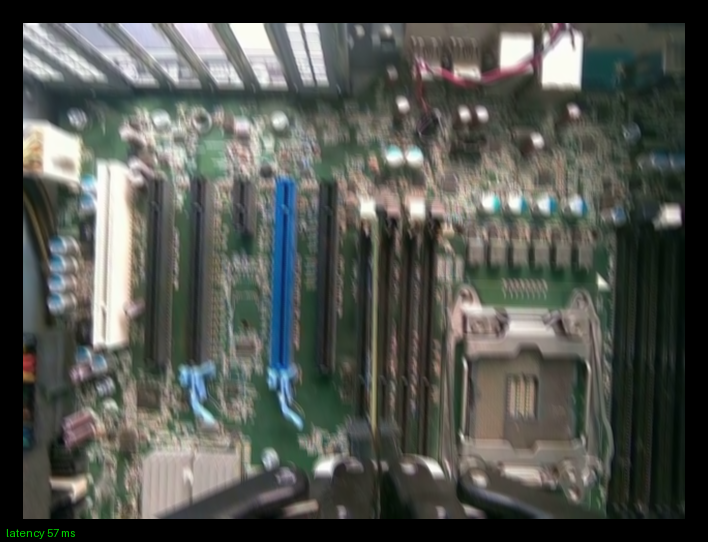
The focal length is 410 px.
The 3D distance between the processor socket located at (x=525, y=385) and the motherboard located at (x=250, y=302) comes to 139 mm.
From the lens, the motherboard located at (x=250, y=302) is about 200 mm away.
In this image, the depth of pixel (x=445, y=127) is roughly 197 mm.
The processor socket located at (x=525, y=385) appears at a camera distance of 196 mm.
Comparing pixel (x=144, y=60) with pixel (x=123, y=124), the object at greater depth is pixel (x=123, y=124).
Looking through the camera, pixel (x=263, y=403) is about 200 mm away.
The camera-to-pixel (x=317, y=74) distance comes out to 177 mm.
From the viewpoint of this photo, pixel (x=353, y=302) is 199 mm away.
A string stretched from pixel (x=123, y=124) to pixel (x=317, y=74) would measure 102 mm.
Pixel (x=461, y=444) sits 194 mm from the camera.
